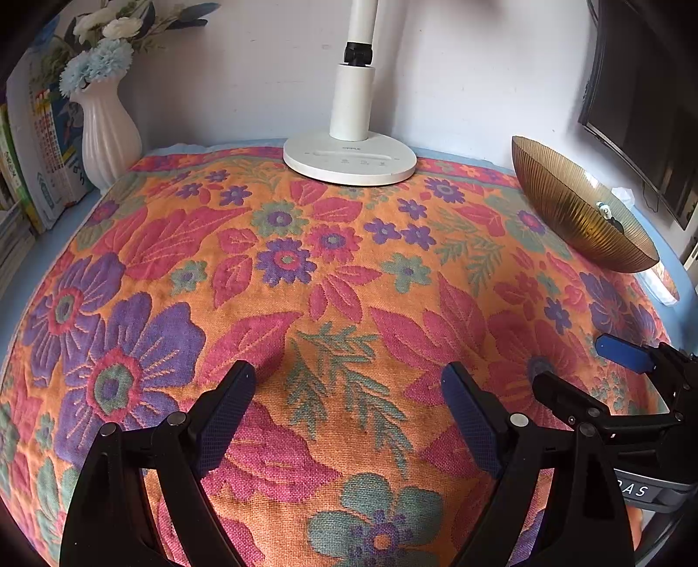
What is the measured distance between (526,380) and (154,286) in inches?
9.49

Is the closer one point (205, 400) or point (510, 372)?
point (205, 400)

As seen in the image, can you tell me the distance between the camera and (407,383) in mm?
125

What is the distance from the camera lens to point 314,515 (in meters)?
0.080

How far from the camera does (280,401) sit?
0.113 meters

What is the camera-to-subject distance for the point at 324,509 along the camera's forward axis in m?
0.083

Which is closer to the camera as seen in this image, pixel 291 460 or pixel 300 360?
pixel 291 460

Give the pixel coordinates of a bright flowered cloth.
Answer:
[306, 284]

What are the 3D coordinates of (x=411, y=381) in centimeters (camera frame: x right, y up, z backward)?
(3.3, -4.5, -12.6)

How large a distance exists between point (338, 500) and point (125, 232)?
0.252 metres

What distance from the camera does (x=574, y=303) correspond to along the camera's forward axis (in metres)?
0.174

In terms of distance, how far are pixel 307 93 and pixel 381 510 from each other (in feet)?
1.466

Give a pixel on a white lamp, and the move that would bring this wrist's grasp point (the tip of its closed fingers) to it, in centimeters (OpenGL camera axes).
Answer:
[349,162], offset (0.4, 16.8, -12.2)

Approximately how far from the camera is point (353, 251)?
0.604 ft

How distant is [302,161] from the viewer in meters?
0.246

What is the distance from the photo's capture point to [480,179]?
302 millimetres

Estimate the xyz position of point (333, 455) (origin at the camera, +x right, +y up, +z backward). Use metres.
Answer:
(-0.005, -0.070, -0.099)

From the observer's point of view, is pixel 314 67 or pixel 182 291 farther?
pixel 314 67

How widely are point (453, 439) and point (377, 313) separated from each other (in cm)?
8.1
